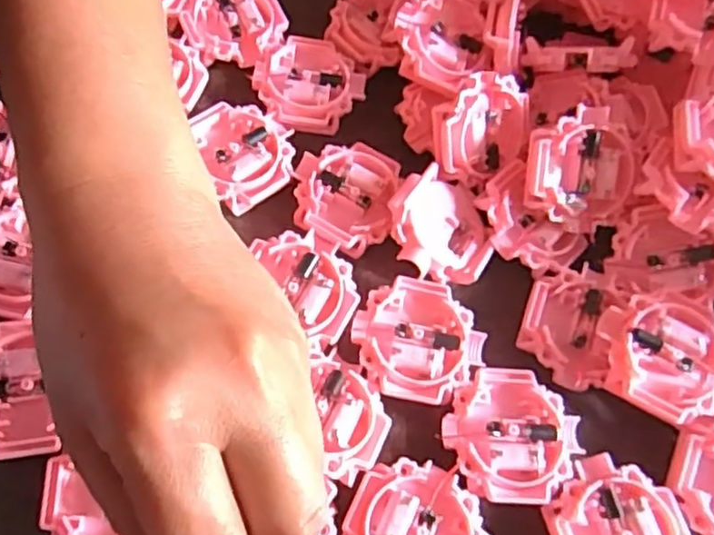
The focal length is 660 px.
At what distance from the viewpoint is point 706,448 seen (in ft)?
0.930

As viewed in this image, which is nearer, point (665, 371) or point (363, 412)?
point (363, 412)

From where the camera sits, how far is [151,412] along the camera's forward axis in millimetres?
151

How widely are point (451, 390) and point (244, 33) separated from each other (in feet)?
0.674

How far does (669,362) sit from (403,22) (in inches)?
7.70

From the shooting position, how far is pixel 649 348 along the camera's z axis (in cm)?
28.6

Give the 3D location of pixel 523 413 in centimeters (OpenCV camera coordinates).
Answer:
(6.8, 6.0, 28.1)

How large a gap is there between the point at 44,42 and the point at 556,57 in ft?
0.766

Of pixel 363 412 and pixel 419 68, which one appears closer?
pixel 363 412

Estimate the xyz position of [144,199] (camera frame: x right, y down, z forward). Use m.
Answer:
(-0.064, -0.021, 0.193)

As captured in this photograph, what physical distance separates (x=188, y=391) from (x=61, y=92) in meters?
0.107

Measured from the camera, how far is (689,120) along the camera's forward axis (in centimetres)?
30.1

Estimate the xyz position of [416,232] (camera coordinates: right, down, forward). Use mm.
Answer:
(26, -16, 293)

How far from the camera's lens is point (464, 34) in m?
0.334

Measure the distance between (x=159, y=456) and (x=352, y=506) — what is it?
0.386 ft

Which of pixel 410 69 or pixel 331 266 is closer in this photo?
pixel 331 266

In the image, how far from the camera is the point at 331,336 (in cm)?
27.5

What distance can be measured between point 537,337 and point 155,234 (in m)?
0.178

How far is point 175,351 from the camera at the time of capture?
158 mm

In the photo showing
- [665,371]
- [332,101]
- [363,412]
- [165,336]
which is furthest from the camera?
[332,101]

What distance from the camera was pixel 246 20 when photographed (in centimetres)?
33.5

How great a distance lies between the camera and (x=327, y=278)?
0.283m

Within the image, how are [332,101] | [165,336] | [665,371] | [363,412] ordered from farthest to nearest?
[332,101]
[665,371]
[363,412]
[165,336]
